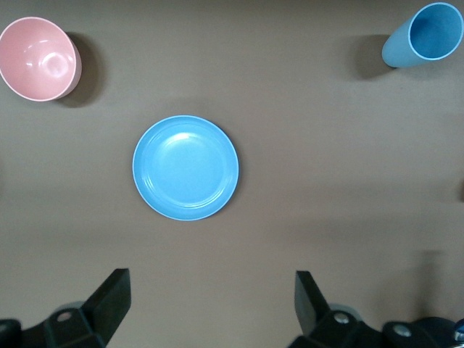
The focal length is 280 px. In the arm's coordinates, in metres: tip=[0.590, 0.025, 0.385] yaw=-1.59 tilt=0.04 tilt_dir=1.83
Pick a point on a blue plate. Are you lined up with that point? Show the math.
Blue plate: pixel (186, 167)
Going straight down, the gripper lands at: (233, 182)
Error right in the picture ≈ -0.088 m
Error up in the picture ≈ 0.027 m
Picture right, in the arm's axes = (cos(yaw), sin(yaw)) = (cos(-1.59), sin(-1.59)) = (-0.019, -1.000)
Picture up, in the arm's axes = (-sin(yaw), cos(yaw)) = (1.000, -0.019)
Move = error right * picture right + error up * picture up = -0.088 * (-0.019, -1.000) + 0.027 * (1.000, -0.019) = (0.029, 0.087) m
New position = tip + move = (0.590, 0.025) + (0.029, 0.087) = (0.619, 0.112) m
Length of the move = sqrt(0.029^2 + 0.087^2) = 0.092 m
Lined up (within 0.02 m)? 0.092 >= 0.02, so no
